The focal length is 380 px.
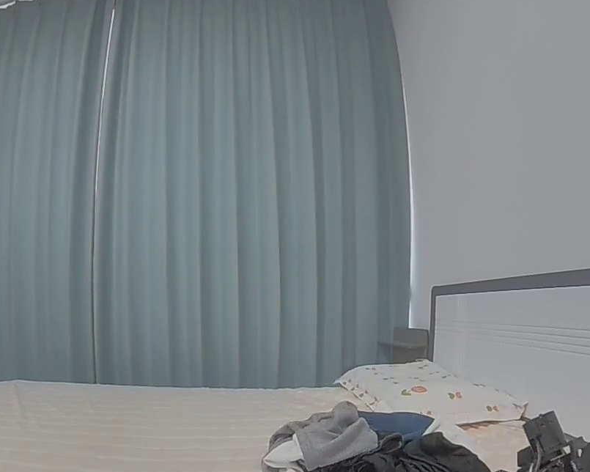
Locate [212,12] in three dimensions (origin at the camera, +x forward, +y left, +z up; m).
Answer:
(2.247, 0.444, 1.388)

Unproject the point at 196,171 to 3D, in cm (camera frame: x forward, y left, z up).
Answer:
(203.4, 51.5, 35.9)

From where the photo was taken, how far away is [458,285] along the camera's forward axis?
153.6cm

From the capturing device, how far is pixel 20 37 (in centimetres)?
208.7

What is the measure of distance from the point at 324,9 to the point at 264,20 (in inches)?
15.10

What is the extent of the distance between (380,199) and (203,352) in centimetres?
126.4

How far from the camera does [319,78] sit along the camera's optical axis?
223.9 centimetres

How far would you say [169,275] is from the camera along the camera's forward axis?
6.271ft

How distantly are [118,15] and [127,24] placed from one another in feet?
0.362

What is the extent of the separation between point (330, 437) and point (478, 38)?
1.597 meters

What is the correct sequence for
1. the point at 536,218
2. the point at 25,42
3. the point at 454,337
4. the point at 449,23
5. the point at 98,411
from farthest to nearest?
the point at 25,42
the point at 449,23
the point at 454,337
the point at 536,218
the point at 98,411

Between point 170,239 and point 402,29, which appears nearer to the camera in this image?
point 170,239

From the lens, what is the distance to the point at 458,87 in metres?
1.657

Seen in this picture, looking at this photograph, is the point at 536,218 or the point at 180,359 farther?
the point at 180,359

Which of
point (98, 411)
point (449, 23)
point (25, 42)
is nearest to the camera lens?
point (98, 411)

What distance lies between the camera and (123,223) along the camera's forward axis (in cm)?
193.2

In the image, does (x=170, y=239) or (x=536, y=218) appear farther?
(x=170, y=239)

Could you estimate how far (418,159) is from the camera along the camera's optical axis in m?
2.063

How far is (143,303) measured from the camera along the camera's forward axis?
6.118 feet

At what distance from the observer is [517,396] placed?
106.5cm

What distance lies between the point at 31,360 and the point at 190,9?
229.0 centimetres

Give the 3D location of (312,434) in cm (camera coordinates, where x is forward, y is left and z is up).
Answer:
(63.7, -4.1, -35.7)

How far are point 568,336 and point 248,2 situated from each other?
2.387m
